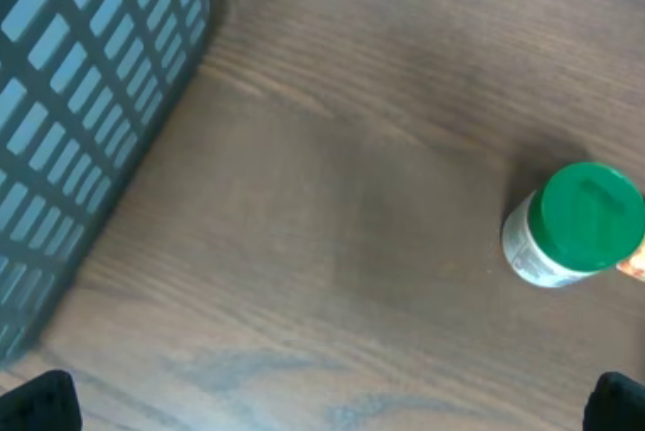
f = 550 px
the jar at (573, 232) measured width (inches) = 2.4
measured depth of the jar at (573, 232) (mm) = 330
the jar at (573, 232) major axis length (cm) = 9.7
